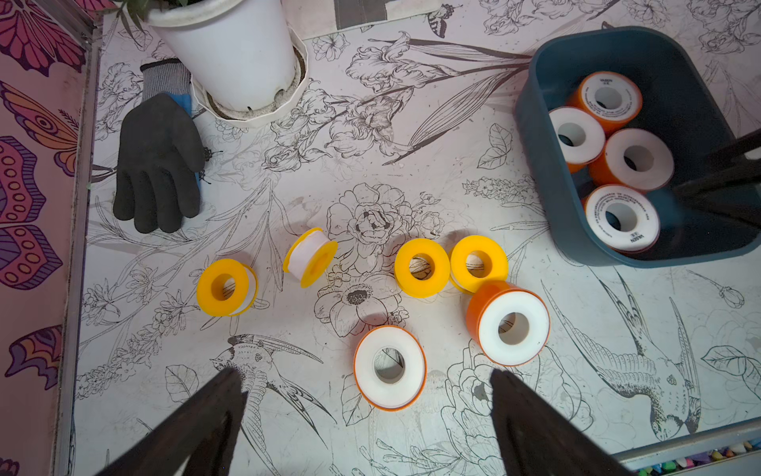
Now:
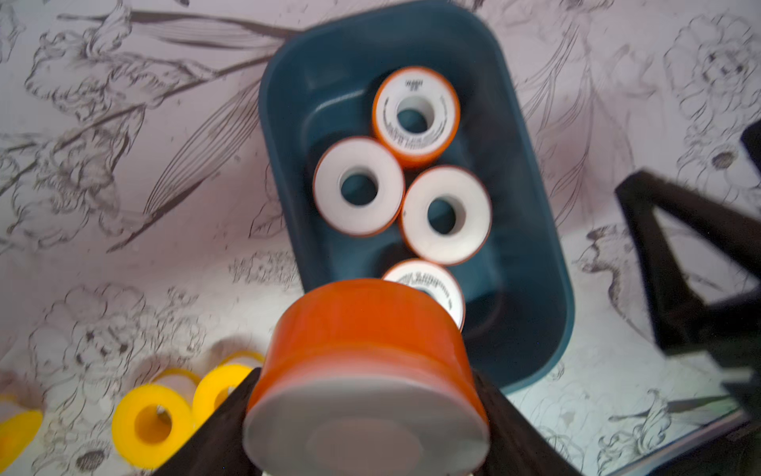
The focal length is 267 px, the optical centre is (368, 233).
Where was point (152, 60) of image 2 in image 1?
[420, 63]
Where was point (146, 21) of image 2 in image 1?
[418, 44]
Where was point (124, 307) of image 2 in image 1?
[390, 199]
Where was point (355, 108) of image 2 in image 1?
[559, 94]
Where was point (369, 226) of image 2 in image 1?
[581, 159]
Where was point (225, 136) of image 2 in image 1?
[463, 107]
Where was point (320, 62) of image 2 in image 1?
[551, 60]
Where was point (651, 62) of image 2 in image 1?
out of view
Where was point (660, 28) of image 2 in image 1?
out of view
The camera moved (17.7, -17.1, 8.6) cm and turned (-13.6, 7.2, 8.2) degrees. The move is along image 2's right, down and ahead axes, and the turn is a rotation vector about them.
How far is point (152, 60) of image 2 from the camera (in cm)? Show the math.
In image 1: (420, 63)
Lens distortion: small, but non-square pixels can throw off triangulation
Depth by eye ≈ 22.8 cm
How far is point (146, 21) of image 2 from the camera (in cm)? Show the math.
In image 1: (418, 44)
Lens distortion: small, but non-square pixels can throw off triangulation
Depth by eye ≈ 22.9 cm
